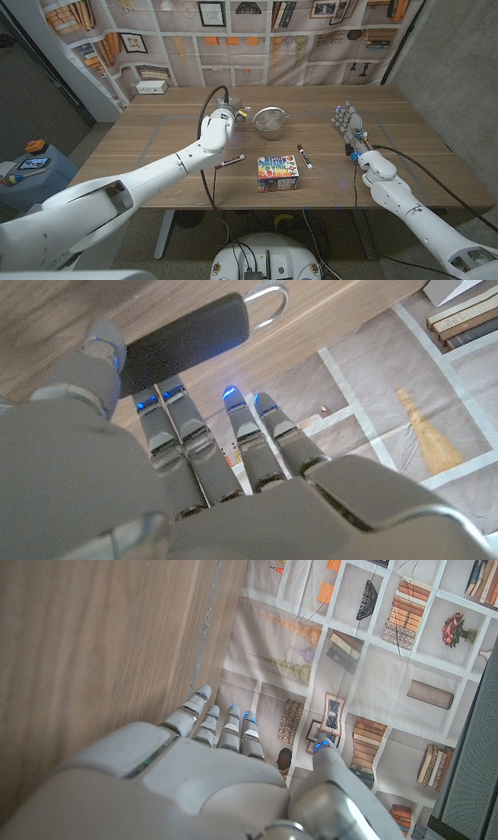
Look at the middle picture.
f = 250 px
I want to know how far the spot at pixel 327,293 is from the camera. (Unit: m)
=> About 0.346 m from the camera.
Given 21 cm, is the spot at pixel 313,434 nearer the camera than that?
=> no
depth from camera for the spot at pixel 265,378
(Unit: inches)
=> About 19.8 in.
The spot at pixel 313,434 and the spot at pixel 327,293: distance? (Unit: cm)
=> Close to 22.4 cm.
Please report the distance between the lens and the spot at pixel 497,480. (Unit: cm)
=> The camera is 43.2 cm from the spot at pixel 497,480.
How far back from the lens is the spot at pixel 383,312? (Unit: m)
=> It's about 0.529 m away.
